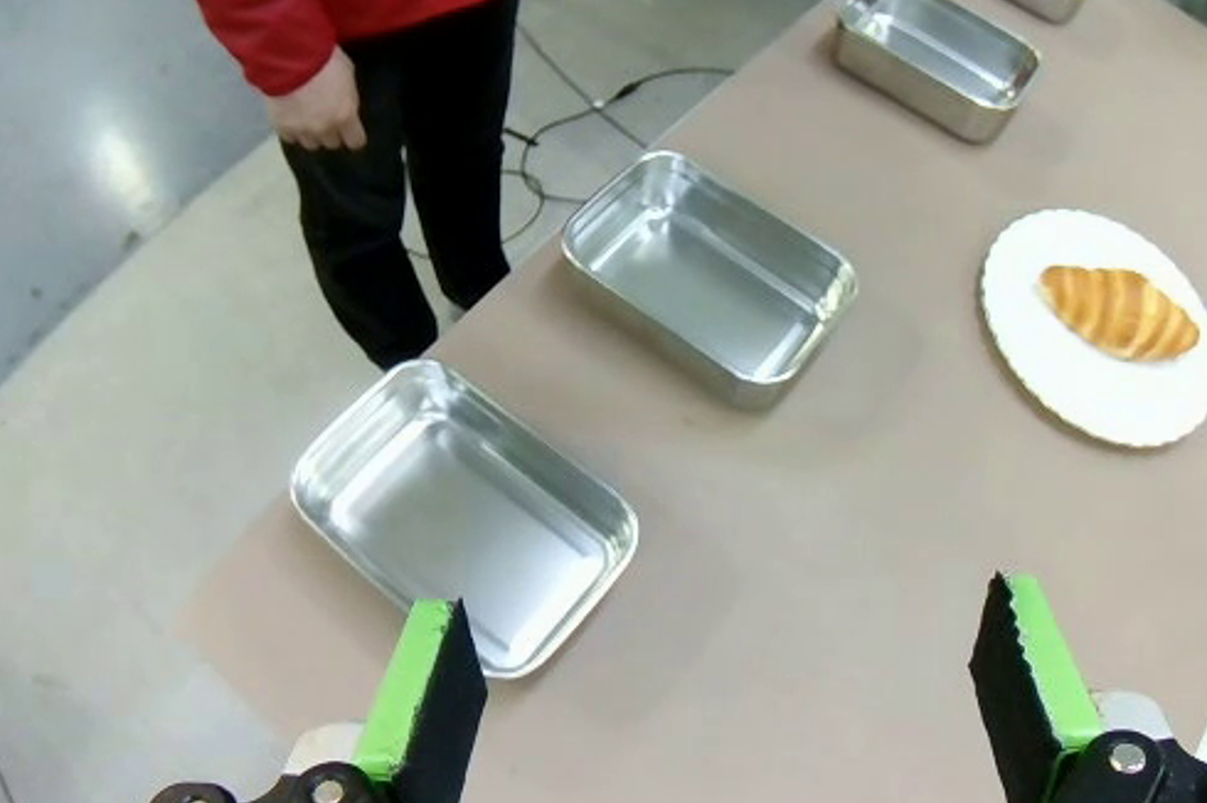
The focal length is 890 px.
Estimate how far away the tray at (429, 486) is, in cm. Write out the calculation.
True size ~ 12.8 cm
Edge pixels: (396, 599), (527, 429)
Size in pixels = sqrt((527 - 396)**2 + (599 - 429)**2) = 215 px
Distance from the camera = focal length * true size / size in pixels = 890 * 12.8 / 215 = 53.0 cm
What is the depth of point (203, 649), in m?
0.48
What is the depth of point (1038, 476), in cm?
60.0
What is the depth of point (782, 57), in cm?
78.5
